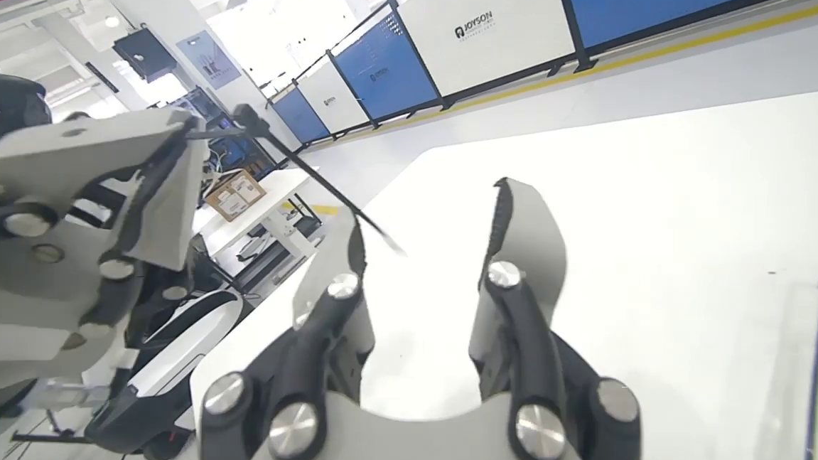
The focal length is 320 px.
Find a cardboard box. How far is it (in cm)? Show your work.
Pixel: (238, 190)
Opposite edges: (217, 212), (252, 177)
Size in pixels = √((252 − 217)² + (212 − 177)²) = 49 px
Physical size ≈ 24.4 cm
Depth = focal length × physical size ÷ size in pixels = 320 × 24.4 ÷ 49 = 159.3 cm
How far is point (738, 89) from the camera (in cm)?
131.4
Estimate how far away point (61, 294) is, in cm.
11.7
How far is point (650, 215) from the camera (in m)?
0.284
